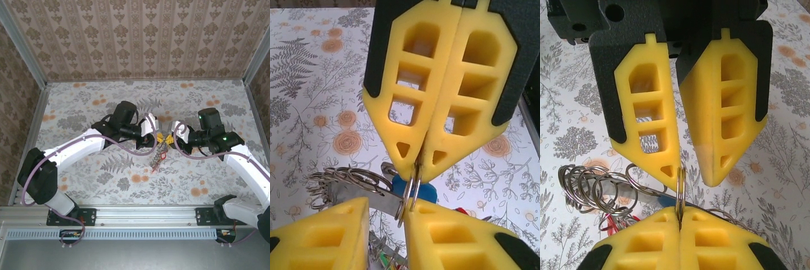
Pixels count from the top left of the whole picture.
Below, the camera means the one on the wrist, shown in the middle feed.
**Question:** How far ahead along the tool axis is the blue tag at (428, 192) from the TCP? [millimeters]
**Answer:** Around 17 millimeters

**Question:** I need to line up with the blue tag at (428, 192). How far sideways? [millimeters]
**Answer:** 19 millimeters to the right

